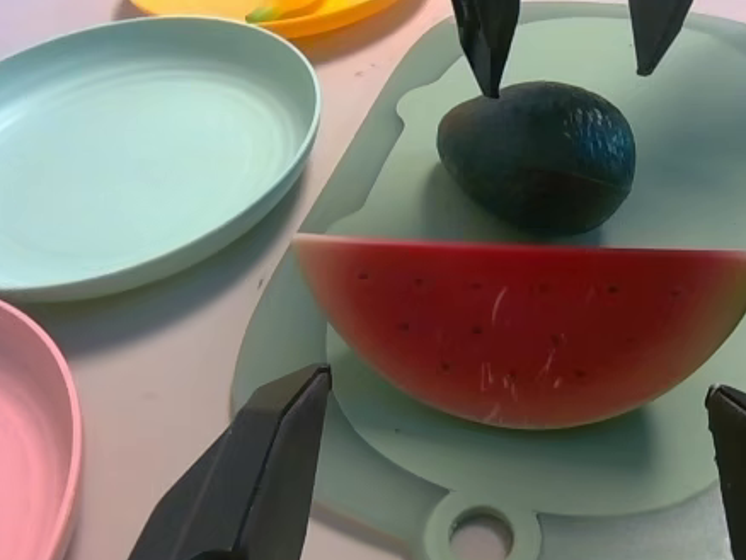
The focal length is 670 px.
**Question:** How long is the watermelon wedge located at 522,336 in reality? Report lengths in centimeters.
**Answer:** ~11.2 cm.

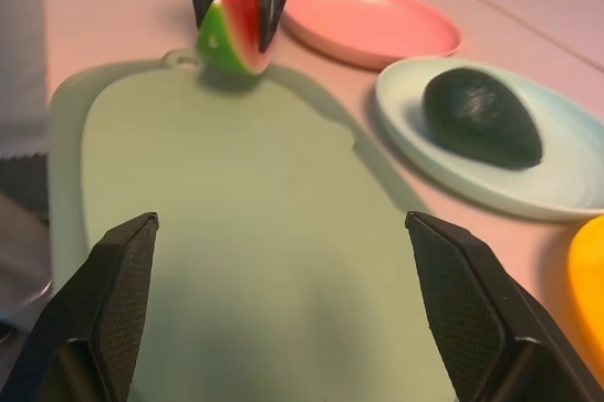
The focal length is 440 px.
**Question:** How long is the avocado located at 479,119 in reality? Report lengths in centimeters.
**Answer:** ~8.0 cm.

